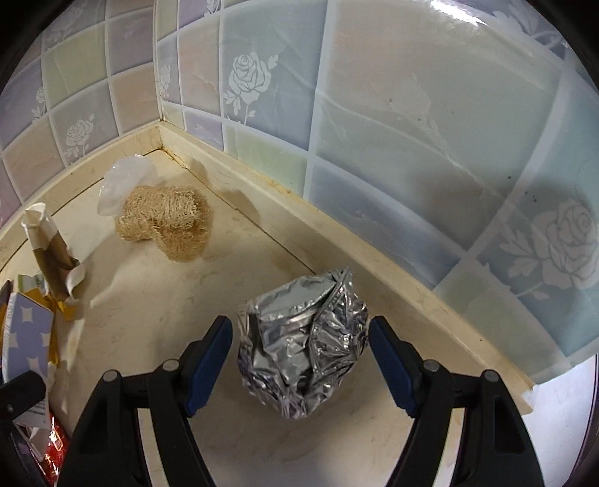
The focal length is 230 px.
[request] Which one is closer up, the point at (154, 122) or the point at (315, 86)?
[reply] The point at (315, 86)
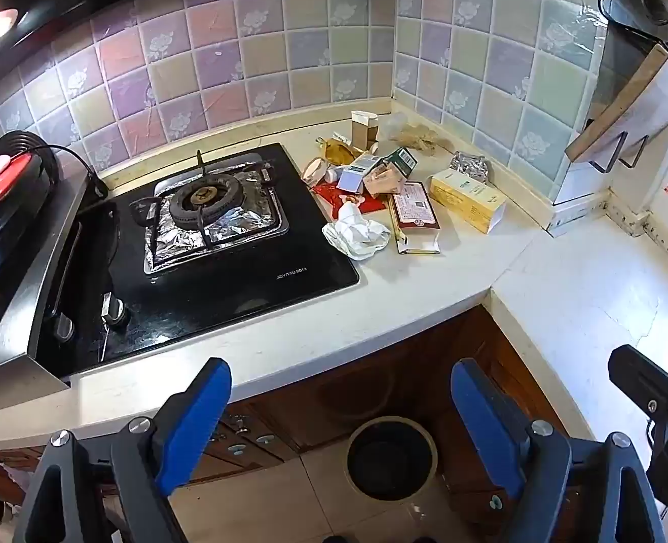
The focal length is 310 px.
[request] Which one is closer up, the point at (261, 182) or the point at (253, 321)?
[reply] The point at (253, 321)
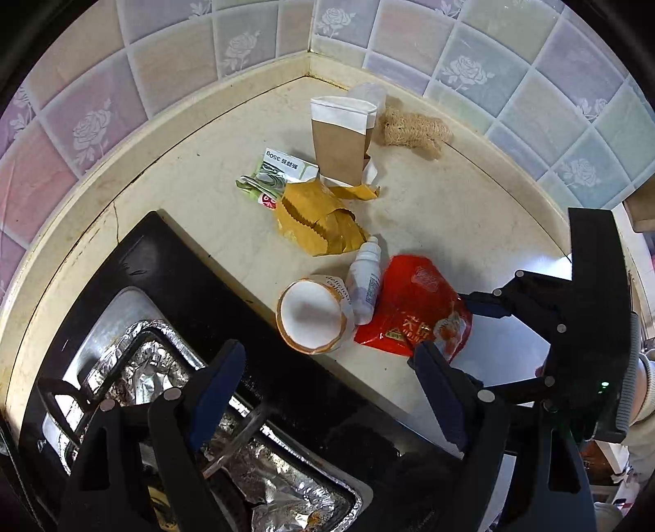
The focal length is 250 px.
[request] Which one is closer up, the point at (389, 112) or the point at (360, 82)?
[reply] The point at (389, 112)
